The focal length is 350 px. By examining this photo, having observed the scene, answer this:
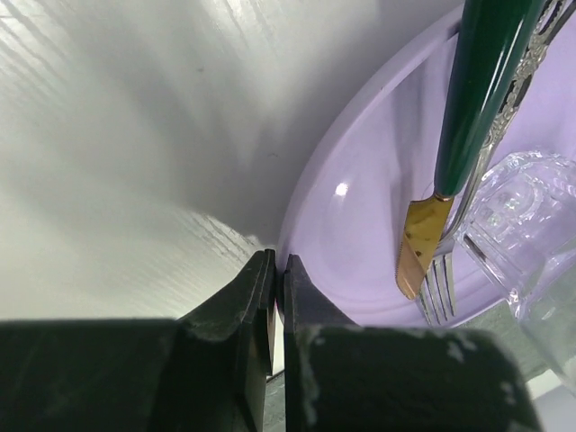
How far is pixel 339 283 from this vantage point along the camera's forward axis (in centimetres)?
18.2

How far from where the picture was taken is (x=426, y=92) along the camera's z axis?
0.12 metres

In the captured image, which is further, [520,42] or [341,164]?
[341,164]

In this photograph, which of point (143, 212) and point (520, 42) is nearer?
point (520, 42)

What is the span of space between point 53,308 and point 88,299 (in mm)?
14

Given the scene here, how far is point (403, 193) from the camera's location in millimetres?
155

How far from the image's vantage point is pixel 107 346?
0.106 ft

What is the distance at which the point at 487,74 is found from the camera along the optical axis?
0.09 m

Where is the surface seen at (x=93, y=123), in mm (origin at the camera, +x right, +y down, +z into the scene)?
(-55, -28, 101)

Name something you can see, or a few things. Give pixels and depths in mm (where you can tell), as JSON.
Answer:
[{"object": "fork", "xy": [438, 286], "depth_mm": 209}, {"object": "clear glass", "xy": [530, 224]}, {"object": "green-handled knife", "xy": [476, 99], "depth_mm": 99}]

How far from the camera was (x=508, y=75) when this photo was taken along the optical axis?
94 millimetres

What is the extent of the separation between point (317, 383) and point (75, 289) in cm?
14.1

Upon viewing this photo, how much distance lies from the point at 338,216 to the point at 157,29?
0.09m

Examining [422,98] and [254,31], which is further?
[422,98]

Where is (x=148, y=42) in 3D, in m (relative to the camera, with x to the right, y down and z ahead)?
(-0.036, -0.047, 0.093)

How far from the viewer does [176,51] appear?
0.10 metres

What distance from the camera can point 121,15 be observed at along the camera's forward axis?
0.289 ft
